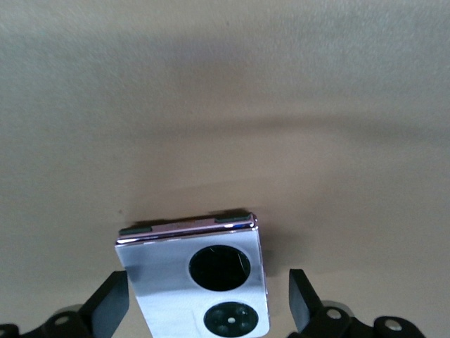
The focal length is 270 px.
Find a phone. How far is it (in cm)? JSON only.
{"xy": [194, 269], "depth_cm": 14.6}
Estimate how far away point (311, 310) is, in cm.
11.2
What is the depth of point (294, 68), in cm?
11.7
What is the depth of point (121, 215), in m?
0.149
